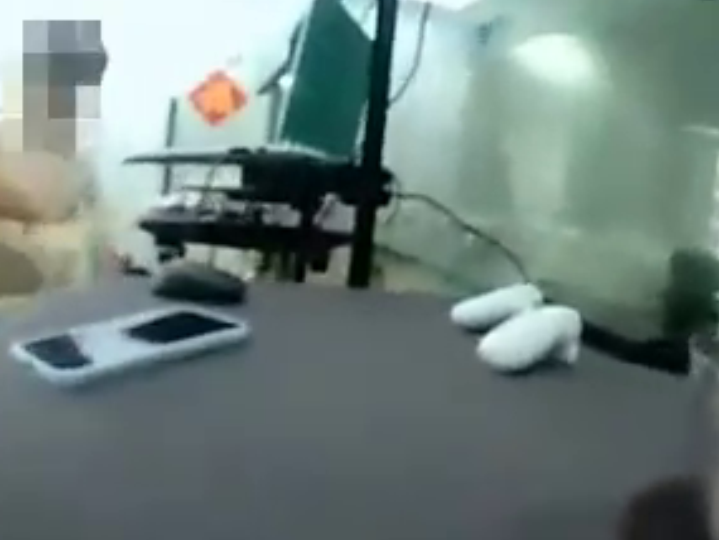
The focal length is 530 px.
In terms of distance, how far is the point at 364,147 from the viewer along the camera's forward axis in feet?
2.781

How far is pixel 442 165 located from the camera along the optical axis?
129.9 centimetres

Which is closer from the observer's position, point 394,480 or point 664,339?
point 394,480

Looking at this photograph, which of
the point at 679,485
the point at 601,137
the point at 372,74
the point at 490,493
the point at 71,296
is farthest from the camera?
the point at 372,74

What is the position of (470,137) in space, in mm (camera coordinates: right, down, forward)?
(252, -306, 1163)

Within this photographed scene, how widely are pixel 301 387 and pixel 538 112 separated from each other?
79.4 centimetres

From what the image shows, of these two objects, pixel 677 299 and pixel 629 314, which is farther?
pixel 629 314

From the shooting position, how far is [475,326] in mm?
527

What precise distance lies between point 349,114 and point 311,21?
0.600 ft

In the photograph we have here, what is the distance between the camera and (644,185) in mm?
672

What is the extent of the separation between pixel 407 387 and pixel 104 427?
0.192 m

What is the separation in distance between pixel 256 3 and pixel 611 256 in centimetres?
267.9

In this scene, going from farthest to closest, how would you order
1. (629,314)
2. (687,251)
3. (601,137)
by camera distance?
(601,137), (629,314), (687,251)

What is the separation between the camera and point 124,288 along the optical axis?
546 mm

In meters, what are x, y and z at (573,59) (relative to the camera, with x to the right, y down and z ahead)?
(0.368, -0.374, 0.807)

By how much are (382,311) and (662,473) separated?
13.57 inches

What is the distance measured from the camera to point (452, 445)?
263 mm

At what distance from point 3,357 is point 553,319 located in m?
0.434

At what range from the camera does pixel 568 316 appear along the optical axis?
1.491ft

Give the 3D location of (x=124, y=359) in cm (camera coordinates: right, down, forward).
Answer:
(-14.4, 5.2, 30.2)

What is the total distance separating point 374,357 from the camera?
1.314 ft

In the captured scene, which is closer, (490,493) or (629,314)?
(490,493)

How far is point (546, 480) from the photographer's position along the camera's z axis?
0.238 meters
